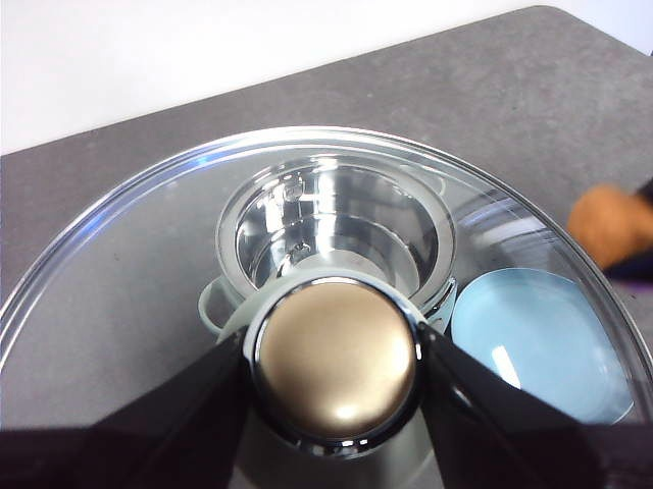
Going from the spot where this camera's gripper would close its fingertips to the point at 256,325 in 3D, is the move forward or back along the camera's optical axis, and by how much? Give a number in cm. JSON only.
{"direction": "back", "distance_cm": 1.9}

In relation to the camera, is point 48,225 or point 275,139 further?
point 48,225

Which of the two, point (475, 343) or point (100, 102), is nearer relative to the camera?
point (475, 343)

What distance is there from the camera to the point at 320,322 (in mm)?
110

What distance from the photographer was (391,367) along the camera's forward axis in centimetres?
10.7

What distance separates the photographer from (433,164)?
196 millimetres

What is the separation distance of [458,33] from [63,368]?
95.0 cm

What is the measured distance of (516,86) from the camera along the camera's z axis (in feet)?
2.831

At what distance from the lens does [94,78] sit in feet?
2.356

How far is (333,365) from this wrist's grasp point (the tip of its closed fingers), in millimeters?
27

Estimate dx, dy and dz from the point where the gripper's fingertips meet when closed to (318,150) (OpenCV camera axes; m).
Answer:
(-0.006, -0.067, 0.060)

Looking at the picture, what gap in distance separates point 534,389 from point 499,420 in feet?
1.528

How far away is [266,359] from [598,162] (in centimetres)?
77.0

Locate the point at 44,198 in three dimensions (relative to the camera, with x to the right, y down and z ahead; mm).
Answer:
(-417, -68, 671)

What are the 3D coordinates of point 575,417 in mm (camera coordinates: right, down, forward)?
(241, 172, 464)

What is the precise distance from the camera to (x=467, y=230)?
0.204m

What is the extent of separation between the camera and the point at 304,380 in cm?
10.5

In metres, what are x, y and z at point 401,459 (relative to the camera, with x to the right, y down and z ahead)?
(0.018, 0.056, 0.121)

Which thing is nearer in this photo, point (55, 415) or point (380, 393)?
point (380, 393)

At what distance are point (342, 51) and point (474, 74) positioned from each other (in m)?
0.262

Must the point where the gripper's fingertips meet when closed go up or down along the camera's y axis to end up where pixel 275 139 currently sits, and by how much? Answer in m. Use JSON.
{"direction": "up", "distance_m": 0.070}

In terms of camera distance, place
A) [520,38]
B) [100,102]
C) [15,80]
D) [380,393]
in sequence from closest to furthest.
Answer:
[380,393], [15,80], [100,102], [520,38]

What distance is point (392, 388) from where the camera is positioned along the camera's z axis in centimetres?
10.5

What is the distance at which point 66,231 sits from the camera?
0.529ft

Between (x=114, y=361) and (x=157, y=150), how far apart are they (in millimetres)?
362

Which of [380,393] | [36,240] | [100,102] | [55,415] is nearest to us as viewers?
[380,393]

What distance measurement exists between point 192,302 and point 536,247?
45.7cm
